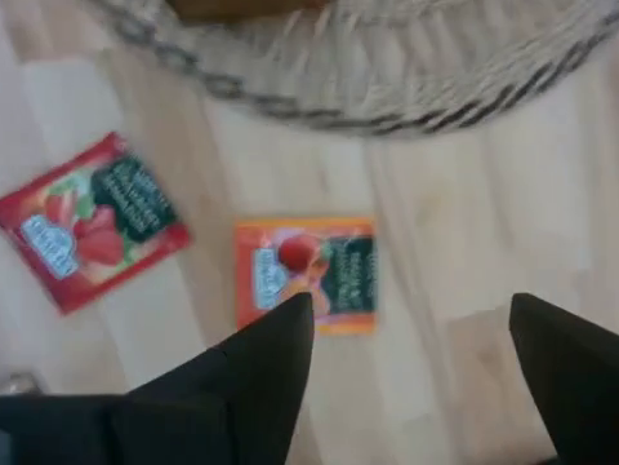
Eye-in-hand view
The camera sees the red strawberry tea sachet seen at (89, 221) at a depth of 211 millimeters.
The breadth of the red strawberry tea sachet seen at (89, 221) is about 74 millimeters.
